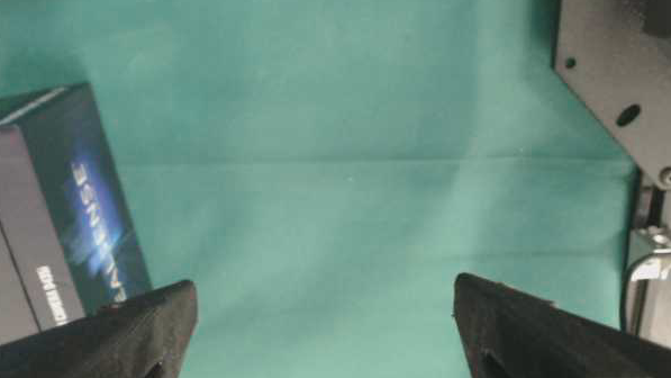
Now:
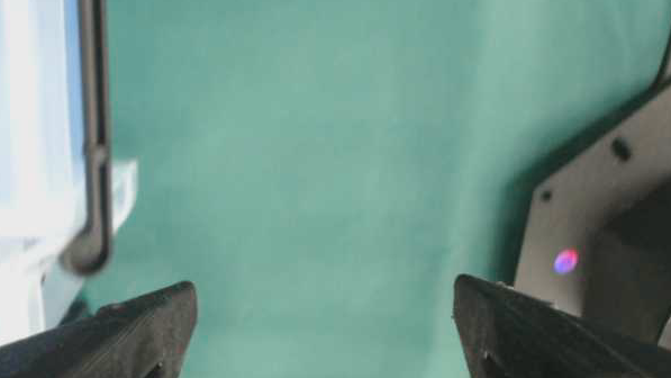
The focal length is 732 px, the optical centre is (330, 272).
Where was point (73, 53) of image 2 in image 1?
out of view
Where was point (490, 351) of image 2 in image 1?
on the gripper
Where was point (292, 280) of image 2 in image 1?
[312, 31]
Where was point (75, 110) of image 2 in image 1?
out of view
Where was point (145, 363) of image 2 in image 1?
on the gripper
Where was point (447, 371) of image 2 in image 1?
[495, 129]
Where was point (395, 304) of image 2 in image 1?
[428, 49]
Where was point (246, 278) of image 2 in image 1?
[261, 33]
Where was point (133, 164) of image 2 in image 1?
out of view
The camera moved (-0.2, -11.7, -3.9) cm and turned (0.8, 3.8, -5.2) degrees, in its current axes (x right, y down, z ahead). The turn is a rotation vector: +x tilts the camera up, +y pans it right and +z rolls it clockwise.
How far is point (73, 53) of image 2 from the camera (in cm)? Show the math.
In image 1: out of view, so can't triangulate
Estimated depth ≈ 23.4 cm
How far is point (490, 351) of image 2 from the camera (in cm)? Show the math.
In image 1: it moves with the camera, so can't triangulate
Estimated depth ≈ 13.8 cm
